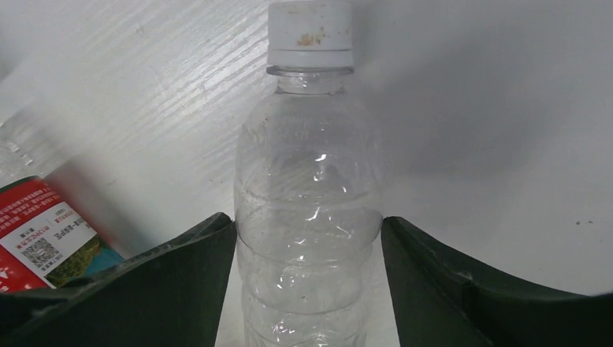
Operator: Check: the surface at (383, 277) nearer than 100 millimeters to camera? Return a boolean.
Robot: false
Operator: I need the depth offset of the surface at (34, 263) relative to the surface at (200, 246), please. Give it in mm.
Robot: roughly 52 millimeters
Operator: Could you estimate how far the surface at (553, 235) is from the camera (mm)?
Robot: roughly 176 millimeters
Operator: Along the viewing direction, how far away is the surface at (467, 185) (mm)?
Robot: roughly 171 millimeters
